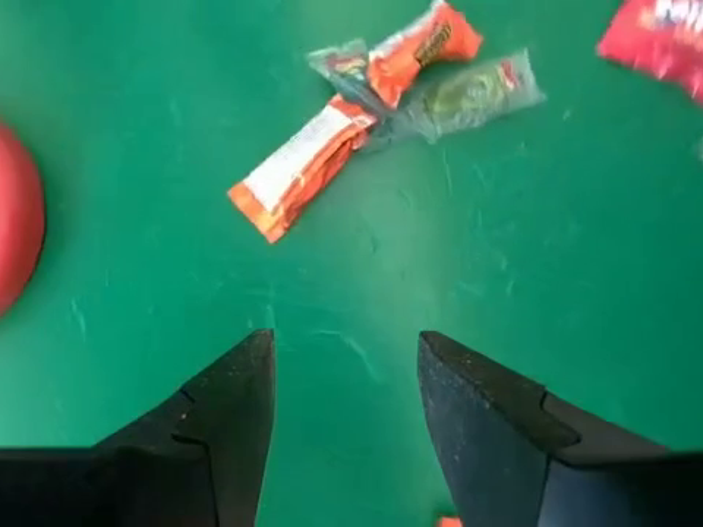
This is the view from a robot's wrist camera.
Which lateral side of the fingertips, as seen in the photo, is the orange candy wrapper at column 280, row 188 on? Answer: Left.
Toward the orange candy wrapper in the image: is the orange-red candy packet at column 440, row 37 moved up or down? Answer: Down.
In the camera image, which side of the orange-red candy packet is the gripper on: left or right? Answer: Left.
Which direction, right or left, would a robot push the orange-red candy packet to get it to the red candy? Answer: Right.
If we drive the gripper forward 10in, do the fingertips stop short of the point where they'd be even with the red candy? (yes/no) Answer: No.
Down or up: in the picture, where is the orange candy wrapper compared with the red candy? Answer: Down.
